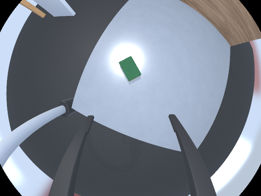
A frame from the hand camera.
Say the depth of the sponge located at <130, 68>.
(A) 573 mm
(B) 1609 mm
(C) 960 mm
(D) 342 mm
D
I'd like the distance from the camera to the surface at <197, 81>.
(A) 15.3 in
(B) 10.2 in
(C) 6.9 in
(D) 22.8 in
A
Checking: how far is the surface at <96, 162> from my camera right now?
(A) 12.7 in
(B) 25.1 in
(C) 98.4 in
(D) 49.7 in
D
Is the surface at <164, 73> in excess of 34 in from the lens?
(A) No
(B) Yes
A
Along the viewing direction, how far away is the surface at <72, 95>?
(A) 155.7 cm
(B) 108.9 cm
B
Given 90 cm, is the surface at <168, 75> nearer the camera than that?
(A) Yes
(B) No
A
